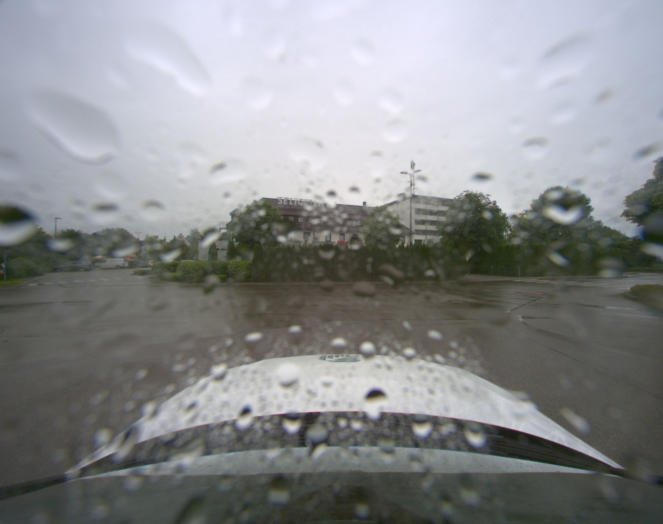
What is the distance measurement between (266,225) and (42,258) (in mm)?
41107

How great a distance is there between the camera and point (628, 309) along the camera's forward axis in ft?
25.4

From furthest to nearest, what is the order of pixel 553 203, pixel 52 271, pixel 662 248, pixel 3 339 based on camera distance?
pixel 52 271 → pixel 553 203 → pixel 662 248 → pixel 3 339

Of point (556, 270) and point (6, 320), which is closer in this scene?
point (6, 320)

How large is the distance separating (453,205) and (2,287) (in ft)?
123

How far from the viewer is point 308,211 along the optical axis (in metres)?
44.6

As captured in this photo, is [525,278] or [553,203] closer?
[525,278]

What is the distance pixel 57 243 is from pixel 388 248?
54587 millimetres

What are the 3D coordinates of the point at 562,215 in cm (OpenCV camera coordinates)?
(2818, -551, 3093)

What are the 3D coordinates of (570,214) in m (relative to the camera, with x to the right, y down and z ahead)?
(28.68, -5.62, 30.33)

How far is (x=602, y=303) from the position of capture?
891cm

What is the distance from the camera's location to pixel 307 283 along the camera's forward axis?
18.4 metres

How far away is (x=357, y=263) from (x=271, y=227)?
9568 millimetres

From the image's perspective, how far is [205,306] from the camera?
8779 mm

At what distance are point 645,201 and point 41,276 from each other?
46711 mm

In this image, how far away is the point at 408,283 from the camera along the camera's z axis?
65.3 ft

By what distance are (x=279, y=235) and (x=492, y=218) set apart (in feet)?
67.1

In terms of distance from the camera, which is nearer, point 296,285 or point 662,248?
point 662,248

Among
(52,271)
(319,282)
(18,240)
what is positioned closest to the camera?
(319,282)

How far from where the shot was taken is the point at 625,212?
405 inches

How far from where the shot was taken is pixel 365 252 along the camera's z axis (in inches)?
782

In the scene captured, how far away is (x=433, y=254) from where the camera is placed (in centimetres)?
2000

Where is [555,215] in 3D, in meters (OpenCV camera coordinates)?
(29.98, -6.05, 33.88)
